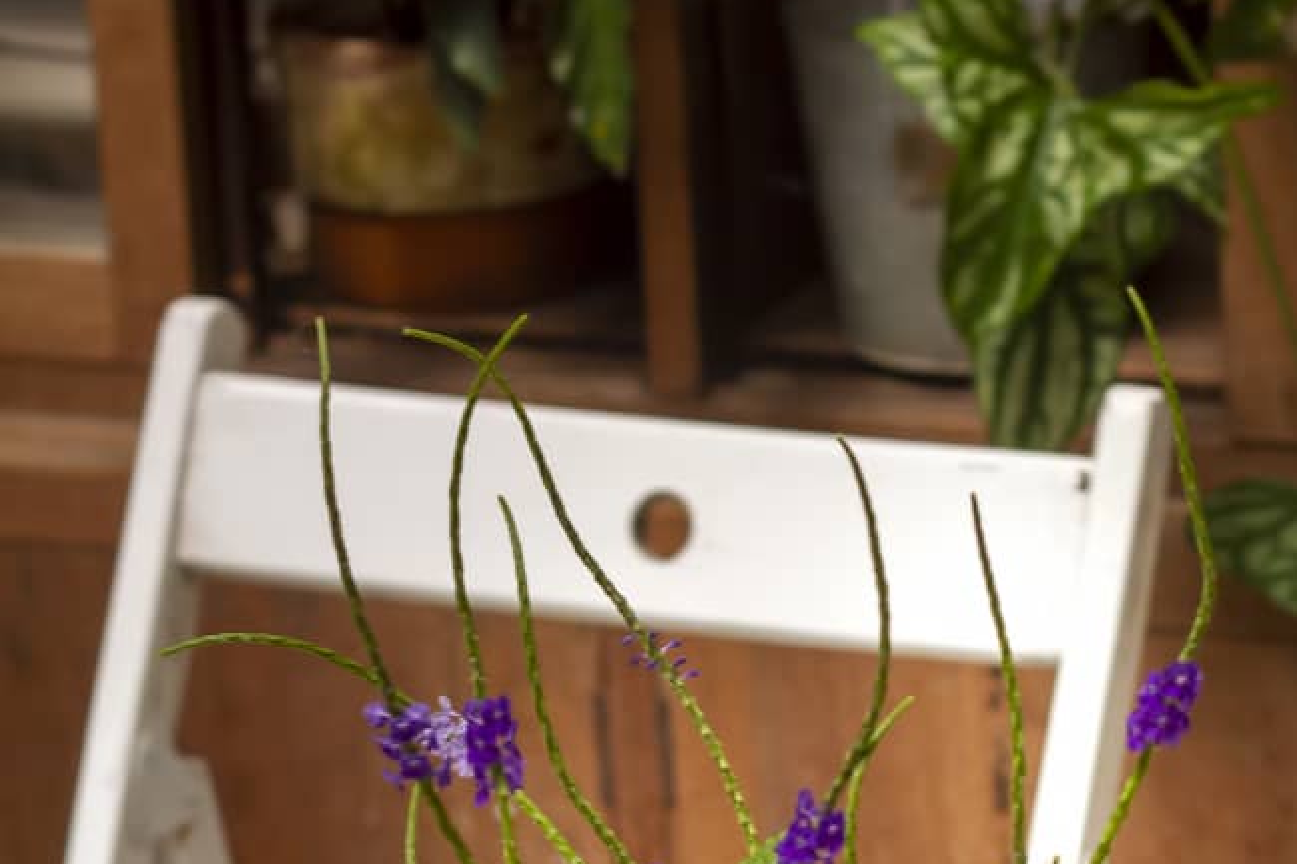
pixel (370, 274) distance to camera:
2.76 metres
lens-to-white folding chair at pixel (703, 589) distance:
2.18 metres
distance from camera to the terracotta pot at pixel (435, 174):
2.74 metres
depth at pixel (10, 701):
2.85 metres
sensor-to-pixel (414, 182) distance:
2.74 metres
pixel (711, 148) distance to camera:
2.71 metres
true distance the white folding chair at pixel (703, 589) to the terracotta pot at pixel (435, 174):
0.63 metres
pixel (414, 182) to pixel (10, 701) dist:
0.33 metres
